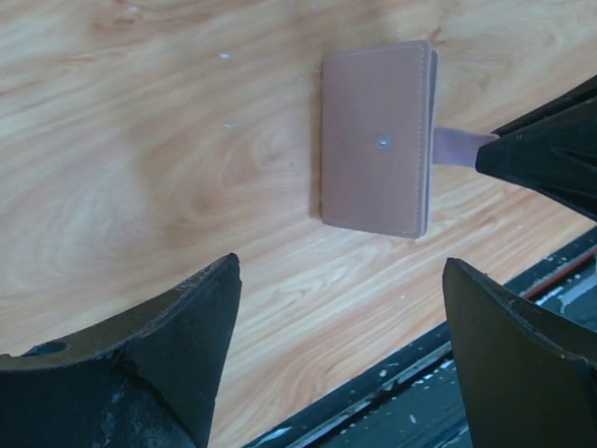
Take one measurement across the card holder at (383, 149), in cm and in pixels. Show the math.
True size ~ 10.3 cm
Edge pixels: (406, 237), (408, 42)
Size in pixels = sqrt((408 - 406)**2 + (237 - 42)**2) = 195 px
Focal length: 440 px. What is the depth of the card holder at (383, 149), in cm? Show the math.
Distance from the camera = focal length * true size / size in pixels = 440 * 10.3 / 195 = 23.2 cm
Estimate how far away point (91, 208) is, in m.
0.24
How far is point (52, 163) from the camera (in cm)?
22.9
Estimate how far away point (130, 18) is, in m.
0.23
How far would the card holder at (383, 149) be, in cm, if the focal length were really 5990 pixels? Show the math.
Distance from the camera = focal length * true size / size in pixels = 5990 * 10.3 / 195 = 316.4 cm
